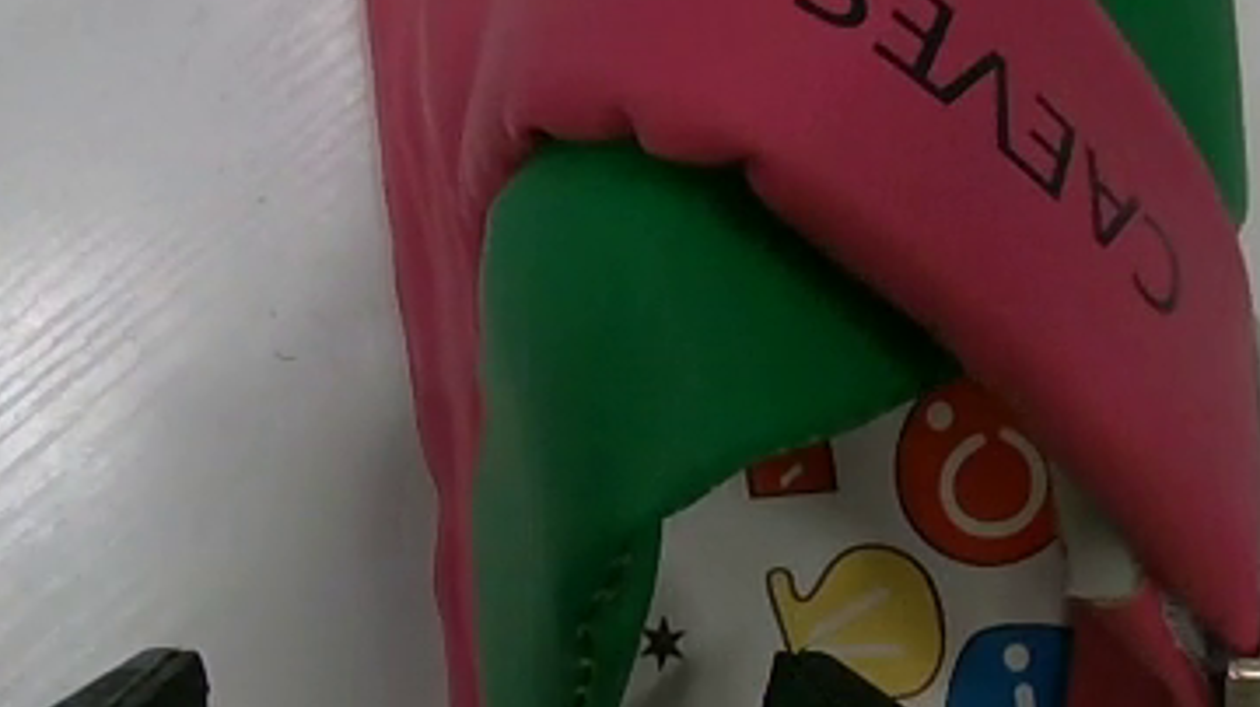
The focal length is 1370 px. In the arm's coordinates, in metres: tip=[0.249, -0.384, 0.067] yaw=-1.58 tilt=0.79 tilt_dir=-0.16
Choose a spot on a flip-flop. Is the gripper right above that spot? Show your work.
Flip-flop: at (813, 155)
Spot straight below the gripper: (484, 672)
Error right in the image ≈ 0.022 m
Error up in the image ≈ 0.048 m
Image right, in the arm's axes = (cos(yaw), sin(yaw)) = (cos(-1.58), sin(-1.58)) = (-0.009, -1.000)
Image up, in the arm's axes = (-sin(yaw), cos(yaw)) = (1.000, -0.009)
Move = error right · image right + error up · image up = 0.022 · (-0.009, -1.000) + 0.048 · (1.000, -0.009) = (0.048, -0.022) m
New position = tip + move = (0.249, -0.384) + (0.048, -0.022) = (0.297, -0.406) m
Length of the move = √(0.048² + (-0.022)²) = 0.053 m
Lined up (within 0.02 m)? 0.053 ≥ 0.02, so no
